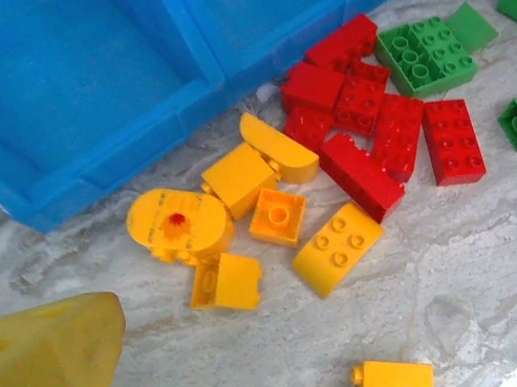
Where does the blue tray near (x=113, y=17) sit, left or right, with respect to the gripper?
Should be left.
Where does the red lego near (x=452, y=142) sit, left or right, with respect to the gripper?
Should be right.
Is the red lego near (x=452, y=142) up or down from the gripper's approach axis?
Move the gripper down.
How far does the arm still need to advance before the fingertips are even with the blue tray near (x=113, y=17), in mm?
319 millimeters more.
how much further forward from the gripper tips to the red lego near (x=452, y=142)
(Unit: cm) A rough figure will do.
Around 21 centimeters forward.
